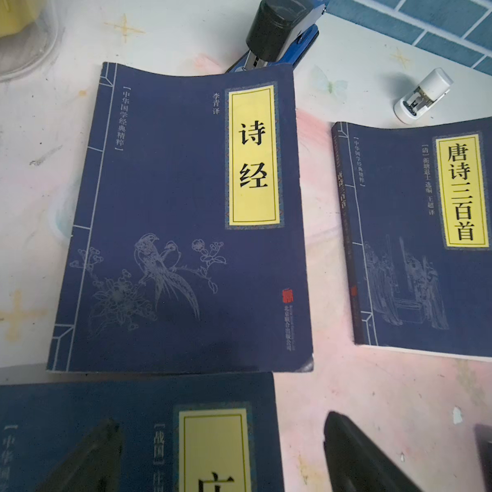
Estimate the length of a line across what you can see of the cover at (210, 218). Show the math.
True span ~ 12.6 cm
Edge pixels: (75, 217), (302, 219)
Apparent span = sqrt((302 - 75)**2 + (219 - 217)**2) = 227 px
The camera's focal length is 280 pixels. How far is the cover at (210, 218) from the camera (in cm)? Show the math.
Distance from the camera = focal length * true span / apparent span = 280 * 12.6 / 227 = 15.5 cm
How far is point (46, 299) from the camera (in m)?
0.140
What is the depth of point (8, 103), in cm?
16.7
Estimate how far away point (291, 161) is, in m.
0.167
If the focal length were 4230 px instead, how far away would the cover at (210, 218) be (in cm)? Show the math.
Distance from the camera = focal length * true span / apparent span = 4230 * 12.6 / 227 = 234.8 cm
